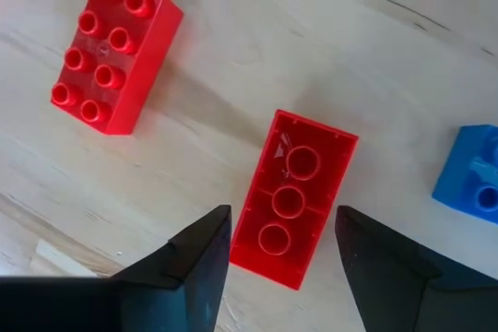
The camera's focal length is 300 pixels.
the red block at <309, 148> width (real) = 3 cm.
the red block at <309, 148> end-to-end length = 6 cm.
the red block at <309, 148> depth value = 10 cm.
